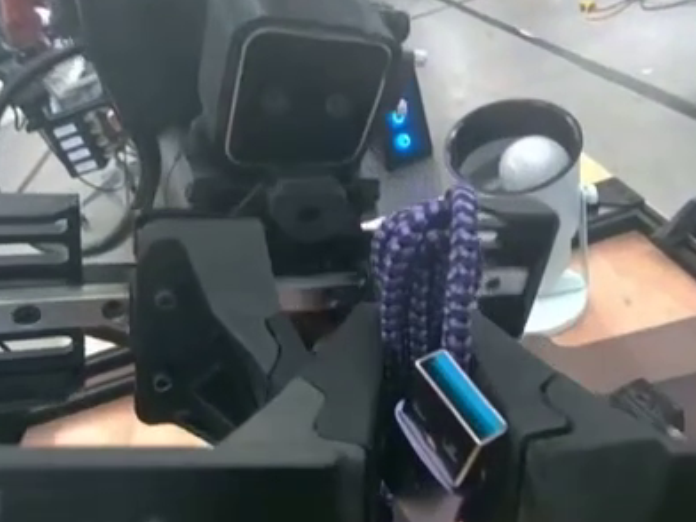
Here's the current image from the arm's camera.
Of the spot at x=595, y=336 and the blue plug at x=451, y=409, the shallower in depth is the blue plug at x=451, y=409.
Comparing the spot at x=551, y=25 and the spot at x=638, y=355, the more distant object is the spot at x=551, y=25.
Looking through the camera, the spot at x=169, y=34 is about 19.5 cm away.
The range from the camera to the spot at x=480, y=47 is 393.0 cm.
